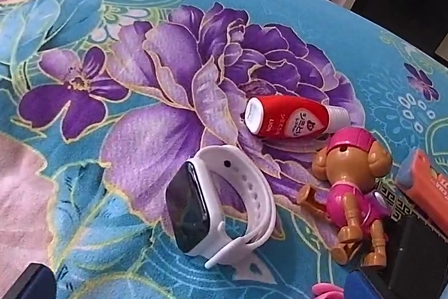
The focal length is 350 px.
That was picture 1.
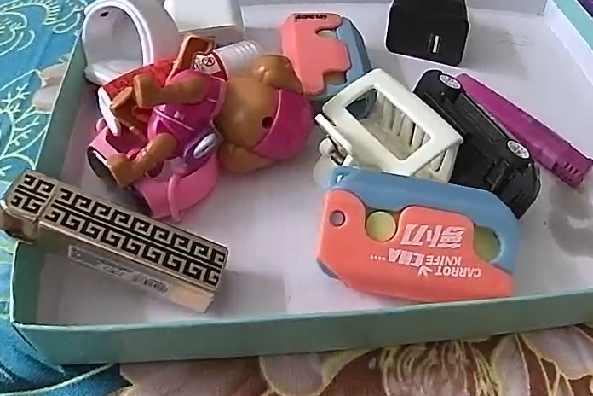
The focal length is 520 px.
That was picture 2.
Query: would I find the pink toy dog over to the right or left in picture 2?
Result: Left.
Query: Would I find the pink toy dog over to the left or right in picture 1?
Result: Right.
